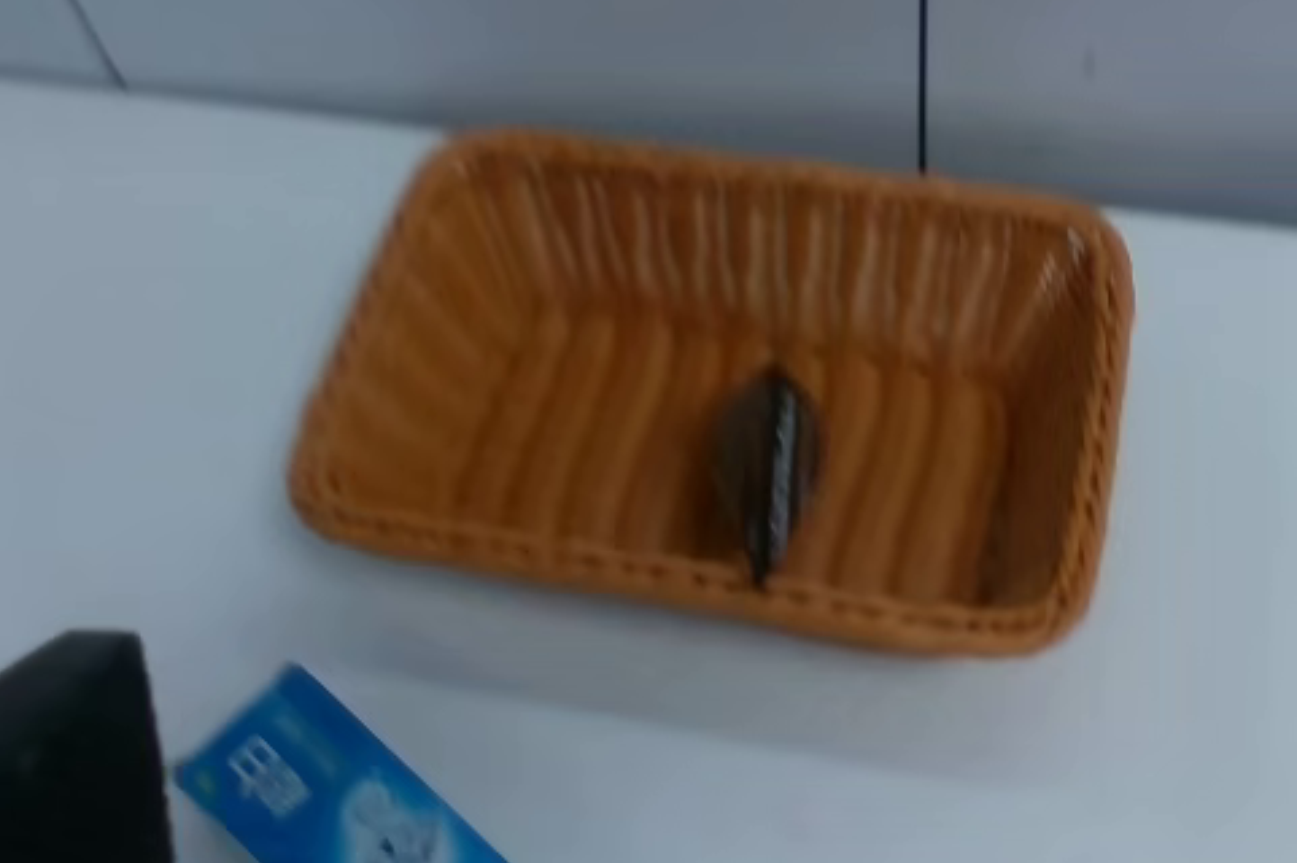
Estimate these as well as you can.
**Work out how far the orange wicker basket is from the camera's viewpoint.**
72.4 centimeters

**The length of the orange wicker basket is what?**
29.7 centimeters

